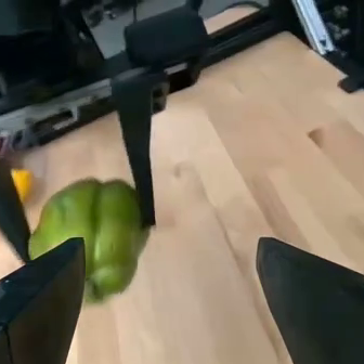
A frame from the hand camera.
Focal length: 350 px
> fingertips to the pepper at (92, 239), forward component along the approach axis only in m? Leave out the unit.
0.048
> Is the pepper at (92, 239) positioned to the left or right of the gripper in this frame?
left
